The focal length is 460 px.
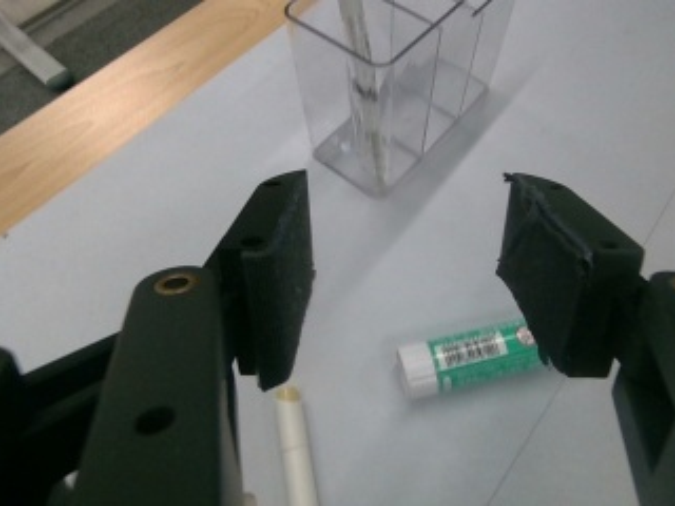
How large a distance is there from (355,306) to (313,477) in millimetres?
85

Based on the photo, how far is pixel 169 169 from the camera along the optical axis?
0.992 ft

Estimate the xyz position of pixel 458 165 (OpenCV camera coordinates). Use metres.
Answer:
(0.078, -0.056, 0.285)

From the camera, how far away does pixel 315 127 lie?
265 mm

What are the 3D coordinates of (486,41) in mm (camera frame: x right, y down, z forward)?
(86, -123, 257)

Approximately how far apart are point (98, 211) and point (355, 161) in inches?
6.31

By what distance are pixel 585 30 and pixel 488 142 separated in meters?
0.142

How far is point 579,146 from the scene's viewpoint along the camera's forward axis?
285 mm

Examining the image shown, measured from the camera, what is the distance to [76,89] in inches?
14.52

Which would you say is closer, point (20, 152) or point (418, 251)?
point (418, 251)

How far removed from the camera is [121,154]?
12.24 inches

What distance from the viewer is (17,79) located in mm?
1287

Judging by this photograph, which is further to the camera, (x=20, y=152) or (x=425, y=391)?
(x=20, y=152)

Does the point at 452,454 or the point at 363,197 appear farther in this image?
the point at 363,197

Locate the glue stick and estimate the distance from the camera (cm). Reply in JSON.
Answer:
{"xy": [471, 355], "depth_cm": 20.6}

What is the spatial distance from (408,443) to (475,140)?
0.192m

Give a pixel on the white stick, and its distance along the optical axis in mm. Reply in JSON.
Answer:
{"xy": [294, 443], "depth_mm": 209}

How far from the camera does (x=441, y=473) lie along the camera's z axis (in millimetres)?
207

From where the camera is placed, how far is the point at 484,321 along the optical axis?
23.8 centimetres
